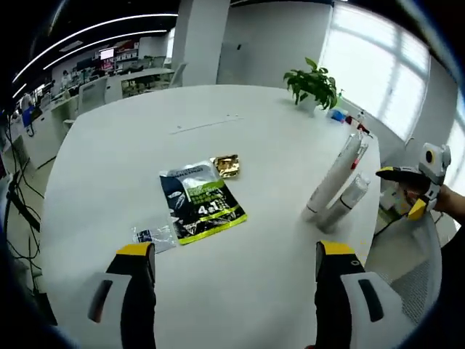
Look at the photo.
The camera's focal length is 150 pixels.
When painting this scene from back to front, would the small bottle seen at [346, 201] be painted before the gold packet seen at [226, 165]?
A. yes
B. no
B.
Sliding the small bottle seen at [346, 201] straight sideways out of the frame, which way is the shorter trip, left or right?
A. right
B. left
A.
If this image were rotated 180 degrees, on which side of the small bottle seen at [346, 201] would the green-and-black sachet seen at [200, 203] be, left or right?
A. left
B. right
B.
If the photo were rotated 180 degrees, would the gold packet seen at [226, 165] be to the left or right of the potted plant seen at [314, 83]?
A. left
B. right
B.
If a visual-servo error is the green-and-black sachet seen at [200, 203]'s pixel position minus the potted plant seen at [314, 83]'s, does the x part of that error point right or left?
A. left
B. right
A.
